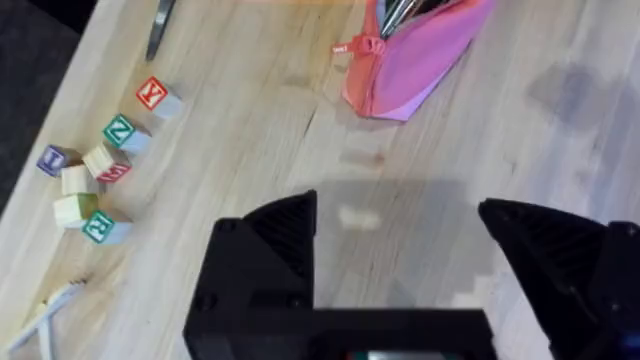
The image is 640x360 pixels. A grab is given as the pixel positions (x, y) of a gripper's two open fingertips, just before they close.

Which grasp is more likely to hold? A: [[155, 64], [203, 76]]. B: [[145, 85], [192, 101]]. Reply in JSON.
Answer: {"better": "B", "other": "misses"}

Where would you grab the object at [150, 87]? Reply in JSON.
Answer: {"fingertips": [[155, 122], [170, 81]]}

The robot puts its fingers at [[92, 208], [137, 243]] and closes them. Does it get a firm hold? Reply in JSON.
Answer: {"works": false, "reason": "blocked"}

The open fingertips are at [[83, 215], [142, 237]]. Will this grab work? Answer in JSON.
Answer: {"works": false, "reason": "blocked"}

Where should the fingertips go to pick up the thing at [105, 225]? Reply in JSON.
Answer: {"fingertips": [[91, 251], [134, 201]]}

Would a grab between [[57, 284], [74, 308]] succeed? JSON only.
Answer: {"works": true}

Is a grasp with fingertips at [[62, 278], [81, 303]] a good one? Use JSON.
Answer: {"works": true}

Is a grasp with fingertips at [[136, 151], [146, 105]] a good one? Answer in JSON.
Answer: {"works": false, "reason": "blocked"}

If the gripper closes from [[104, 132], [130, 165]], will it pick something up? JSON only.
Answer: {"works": false, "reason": "blocked"}

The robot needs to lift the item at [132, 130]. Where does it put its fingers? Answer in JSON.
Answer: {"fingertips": [[122, 110], [149, 160]]}

